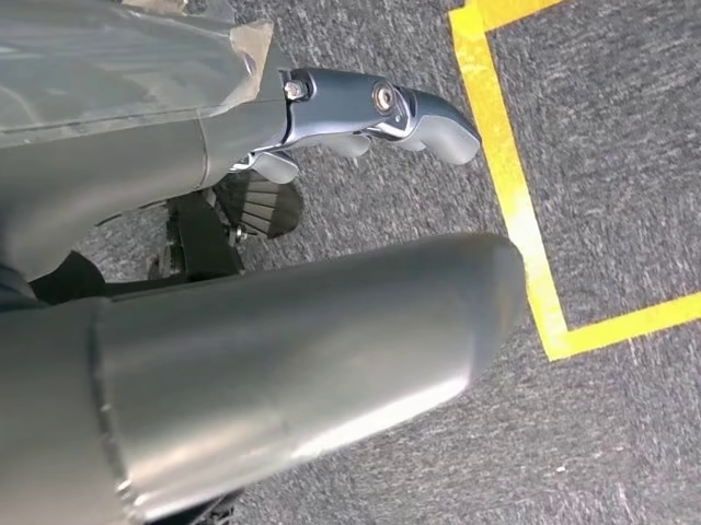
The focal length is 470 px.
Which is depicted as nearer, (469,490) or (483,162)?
(483,162)

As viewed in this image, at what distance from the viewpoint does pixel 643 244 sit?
2.045 feet

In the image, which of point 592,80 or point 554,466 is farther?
point 554,466

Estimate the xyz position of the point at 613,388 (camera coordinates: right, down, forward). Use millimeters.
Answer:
(412, 198, 721)

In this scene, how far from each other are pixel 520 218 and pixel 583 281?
0.137m

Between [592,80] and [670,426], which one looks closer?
[592,80]

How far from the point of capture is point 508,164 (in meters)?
0.585

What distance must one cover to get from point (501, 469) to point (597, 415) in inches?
7.25

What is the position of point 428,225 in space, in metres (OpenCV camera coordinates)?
(0.103, -0.048, 0.621)

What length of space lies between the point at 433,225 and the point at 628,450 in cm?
53.2

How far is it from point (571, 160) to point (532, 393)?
0.362 metres

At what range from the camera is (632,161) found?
1.903ft

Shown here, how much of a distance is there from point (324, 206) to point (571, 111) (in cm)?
32.3

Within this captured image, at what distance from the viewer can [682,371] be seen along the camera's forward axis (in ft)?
2.312

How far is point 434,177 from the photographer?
59.8cm

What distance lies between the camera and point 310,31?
1.799ft

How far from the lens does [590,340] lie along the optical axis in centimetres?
68.8

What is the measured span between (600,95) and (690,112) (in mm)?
114

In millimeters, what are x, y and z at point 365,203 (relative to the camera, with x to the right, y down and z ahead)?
(20, -77, 618)

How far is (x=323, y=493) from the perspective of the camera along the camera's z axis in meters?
0.823

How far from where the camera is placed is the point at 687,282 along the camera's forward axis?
646mm
